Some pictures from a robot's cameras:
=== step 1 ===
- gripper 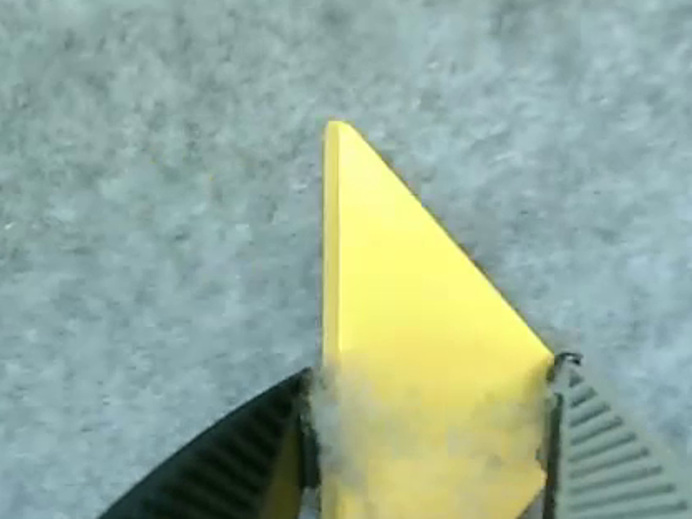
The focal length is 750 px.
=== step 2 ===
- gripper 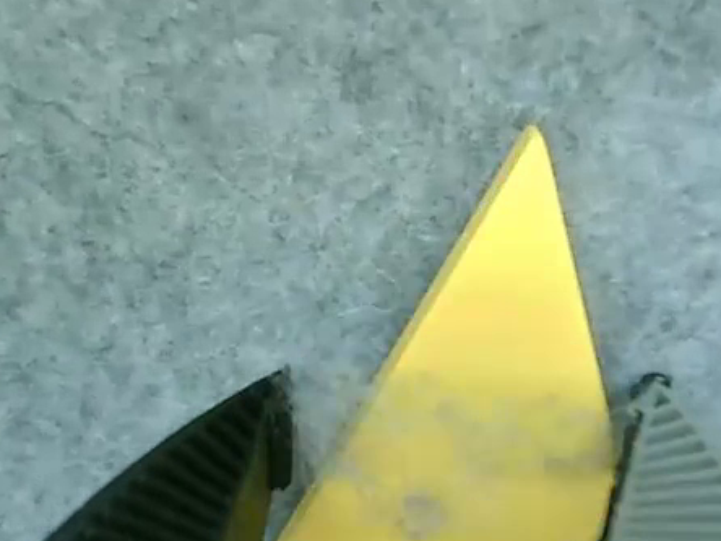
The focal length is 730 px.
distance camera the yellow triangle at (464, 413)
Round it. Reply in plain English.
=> It's roughly 4 inches from the lens.
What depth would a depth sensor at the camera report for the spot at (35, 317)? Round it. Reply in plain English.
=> I'd estimate 4 inches.
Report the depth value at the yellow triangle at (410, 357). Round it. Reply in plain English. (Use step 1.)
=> The depth is 4 inches.
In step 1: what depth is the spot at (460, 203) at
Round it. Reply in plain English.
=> It's about 4 inches away.
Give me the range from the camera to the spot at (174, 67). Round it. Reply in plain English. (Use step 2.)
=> I'd say 4 inches.
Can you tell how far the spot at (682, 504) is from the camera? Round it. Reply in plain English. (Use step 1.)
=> It's 3 inches away.
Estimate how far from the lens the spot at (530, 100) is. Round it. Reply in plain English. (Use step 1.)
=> I'd say 4 inches.
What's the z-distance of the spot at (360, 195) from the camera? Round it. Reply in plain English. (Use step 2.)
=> 4 inches or so.
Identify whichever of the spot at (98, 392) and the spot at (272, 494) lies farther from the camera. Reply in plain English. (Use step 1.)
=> The spot at (98, 392) sits farther back.
